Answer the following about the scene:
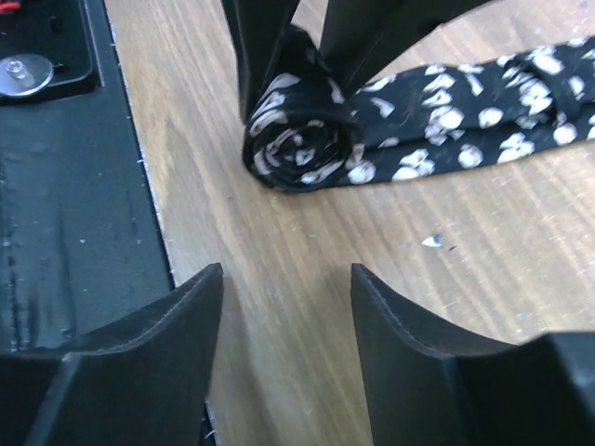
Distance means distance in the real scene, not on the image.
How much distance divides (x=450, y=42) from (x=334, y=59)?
0.120 m

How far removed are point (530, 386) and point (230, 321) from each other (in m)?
0.122

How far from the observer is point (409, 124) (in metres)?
0.182

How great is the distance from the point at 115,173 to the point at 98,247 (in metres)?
0.038

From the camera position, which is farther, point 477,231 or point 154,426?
point 477,231

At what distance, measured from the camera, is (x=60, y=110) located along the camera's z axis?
0.188 metres

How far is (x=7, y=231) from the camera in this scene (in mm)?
156

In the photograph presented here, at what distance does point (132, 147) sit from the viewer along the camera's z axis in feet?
0.595

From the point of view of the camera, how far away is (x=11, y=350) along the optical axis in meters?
0.136

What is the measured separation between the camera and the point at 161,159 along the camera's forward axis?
17.8 centimetres

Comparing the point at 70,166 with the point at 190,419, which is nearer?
the point at 190,419

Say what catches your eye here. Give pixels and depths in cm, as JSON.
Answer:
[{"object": "unrolled strip", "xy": [465, 139], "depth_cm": 18.6}]

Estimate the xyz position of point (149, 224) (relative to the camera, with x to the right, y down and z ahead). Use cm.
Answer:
(-6.8, 0.0, 16.3)

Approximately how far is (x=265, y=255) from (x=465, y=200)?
0.100 m

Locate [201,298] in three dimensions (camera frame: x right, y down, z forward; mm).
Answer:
(-32, 24, 117)

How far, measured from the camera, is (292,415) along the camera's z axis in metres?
0.134

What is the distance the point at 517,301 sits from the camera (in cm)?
15.6

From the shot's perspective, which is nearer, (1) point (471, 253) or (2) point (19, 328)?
(2) point (19, 328)
